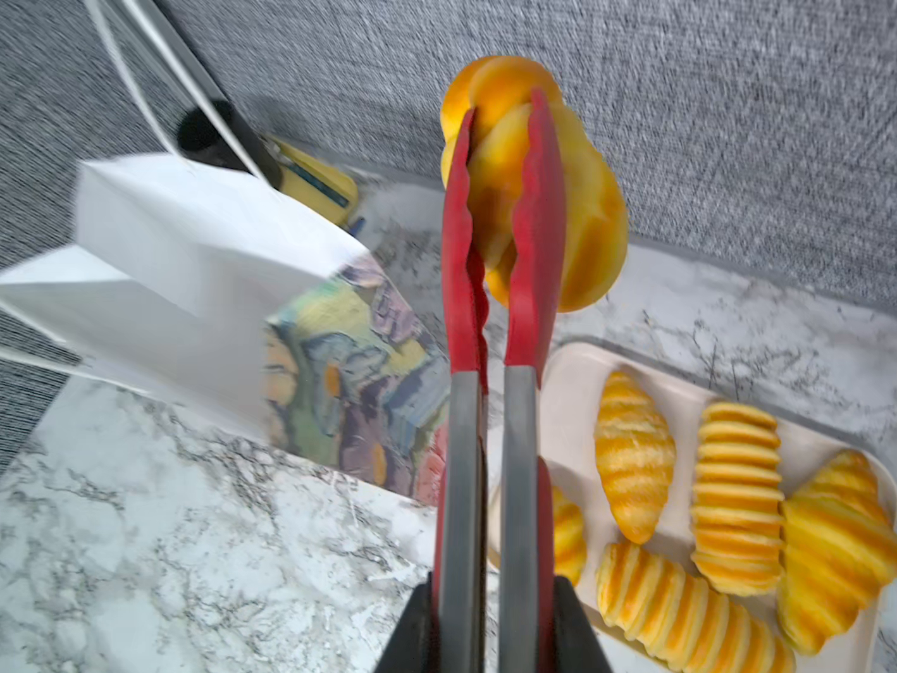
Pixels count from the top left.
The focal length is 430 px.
- With the gripper opened to 9.9 centimeters, will the bread at (634, 441) fit between the fingers?
- Yes.
- What's the distance to the pastry at (840, 541) from the camera position, in cm? Answer in a sentence.
- Along the camera's viewing axis, the pastry at (840, 541) is 31.2 centimeters out.
- Which of the floral paper bag or the bread at (634, 441) is the shorter distance from the camera? Answer in a sentence.
- Depth-wise, of the floral paper bag and the bread at (634, 441), the nearer is the floral paper bag.
